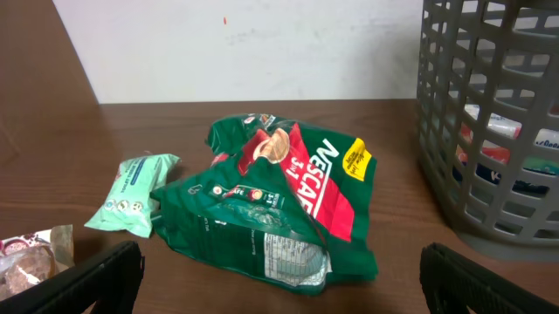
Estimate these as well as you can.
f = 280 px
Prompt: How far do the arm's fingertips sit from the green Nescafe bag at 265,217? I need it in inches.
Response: about 5.5 in

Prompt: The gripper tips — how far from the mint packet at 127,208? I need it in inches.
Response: about 11.5 in

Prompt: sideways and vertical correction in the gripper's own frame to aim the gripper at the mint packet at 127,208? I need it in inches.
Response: left by 7.0 in and down by 4.9 in

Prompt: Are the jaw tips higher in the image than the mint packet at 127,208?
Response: no

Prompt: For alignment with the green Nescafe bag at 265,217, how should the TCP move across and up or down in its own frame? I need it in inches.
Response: left by 0.5 in and down by 2.9 in

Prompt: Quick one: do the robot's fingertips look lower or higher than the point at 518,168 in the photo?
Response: lower

